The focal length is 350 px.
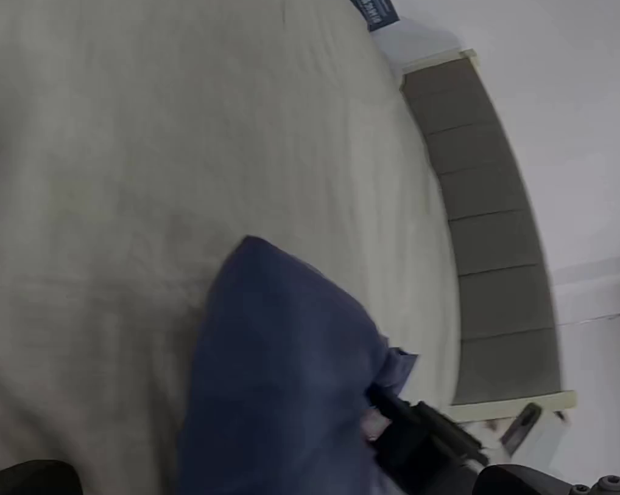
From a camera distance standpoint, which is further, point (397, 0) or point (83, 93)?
point (397, 0)

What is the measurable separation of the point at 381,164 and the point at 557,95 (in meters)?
1.47

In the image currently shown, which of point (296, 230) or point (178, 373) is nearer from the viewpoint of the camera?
point (178, 373)

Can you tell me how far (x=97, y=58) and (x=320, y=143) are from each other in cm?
21.1

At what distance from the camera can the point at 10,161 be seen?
72 millimetres

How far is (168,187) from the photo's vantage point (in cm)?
13.1

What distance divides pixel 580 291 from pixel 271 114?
4.93 metres

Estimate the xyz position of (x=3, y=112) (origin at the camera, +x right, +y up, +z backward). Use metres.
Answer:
(-0.087, 0.043, -0.070)

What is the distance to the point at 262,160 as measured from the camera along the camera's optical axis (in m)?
0.20

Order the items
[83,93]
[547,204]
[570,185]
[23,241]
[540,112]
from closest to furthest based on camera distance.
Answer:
[23,241], [83,93], [540,112], [570,185], [547,204]

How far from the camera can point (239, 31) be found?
8.06 inches

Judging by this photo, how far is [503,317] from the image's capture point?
76.9 cm

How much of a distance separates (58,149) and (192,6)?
0.434 ft

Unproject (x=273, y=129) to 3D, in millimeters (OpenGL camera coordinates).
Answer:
(-23, 79, -223)

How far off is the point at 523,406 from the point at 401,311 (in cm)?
54.2

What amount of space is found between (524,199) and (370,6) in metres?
0.77

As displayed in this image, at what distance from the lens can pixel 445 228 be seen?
35.28 inches

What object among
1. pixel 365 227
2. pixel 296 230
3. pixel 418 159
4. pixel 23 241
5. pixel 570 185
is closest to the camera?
pixel 23 241

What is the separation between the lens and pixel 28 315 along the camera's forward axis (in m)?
0.07

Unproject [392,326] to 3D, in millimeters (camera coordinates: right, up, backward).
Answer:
(103, -95, -412)

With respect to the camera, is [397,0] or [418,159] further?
[397,0]

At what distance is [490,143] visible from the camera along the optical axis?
3.057 feet

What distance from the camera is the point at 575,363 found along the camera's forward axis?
10.025 feet
